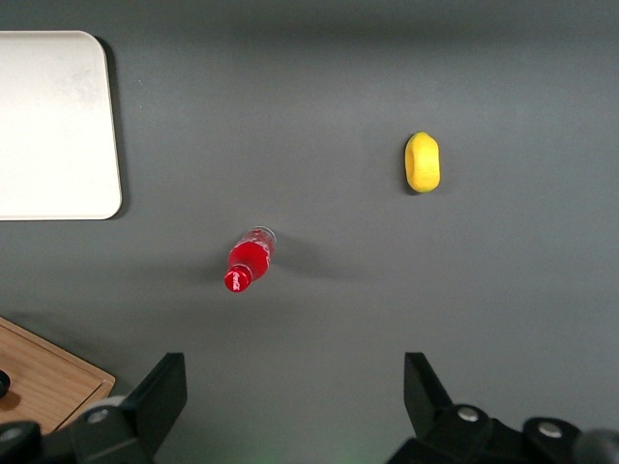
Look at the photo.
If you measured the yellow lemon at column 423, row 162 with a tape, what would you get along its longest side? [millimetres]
Around 87 mm long.
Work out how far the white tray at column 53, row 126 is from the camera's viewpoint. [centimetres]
Its depth is about 55.6 cm.
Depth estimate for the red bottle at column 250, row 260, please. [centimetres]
Its depth is about 45.0 cm.
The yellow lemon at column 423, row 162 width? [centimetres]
Best guess: 5.3 cm.
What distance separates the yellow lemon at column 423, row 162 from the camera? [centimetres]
About 52.3 cm.
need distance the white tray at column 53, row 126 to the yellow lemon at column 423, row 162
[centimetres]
It's about 55.0 cm.
